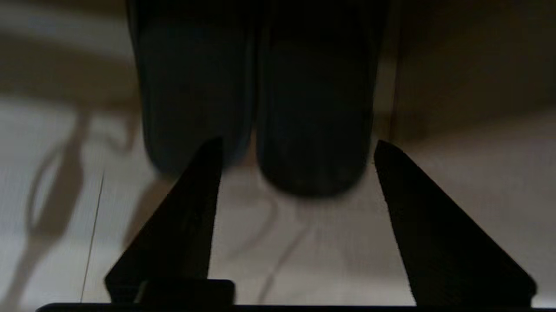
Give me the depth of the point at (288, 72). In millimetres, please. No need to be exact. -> 188
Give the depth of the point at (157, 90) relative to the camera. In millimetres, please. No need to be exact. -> 188
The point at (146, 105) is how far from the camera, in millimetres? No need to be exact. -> 194
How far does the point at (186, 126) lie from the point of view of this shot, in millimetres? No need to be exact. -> 189
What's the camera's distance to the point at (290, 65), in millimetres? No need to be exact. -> 187
